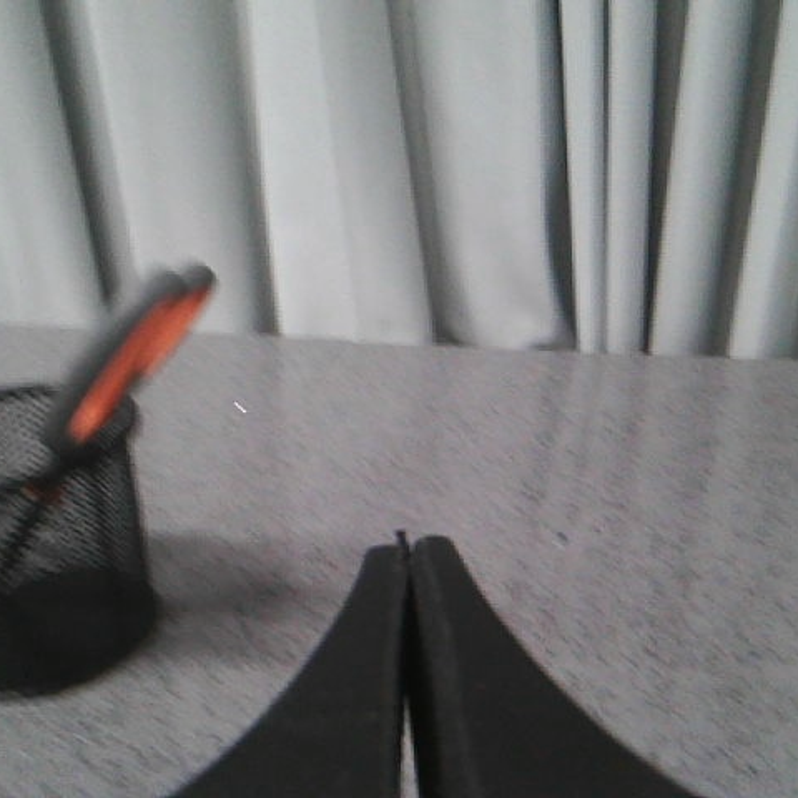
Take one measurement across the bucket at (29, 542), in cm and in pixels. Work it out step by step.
True span ≈ 12.2 cm
Opposite edges: (2, 387), (34, 693)
Span in pixels = sqrt((34 - 2)^2 + (693 - 387)^2) = 308 px
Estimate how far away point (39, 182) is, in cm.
65.4
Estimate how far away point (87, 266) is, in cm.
69.2
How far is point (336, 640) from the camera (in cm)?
8.5
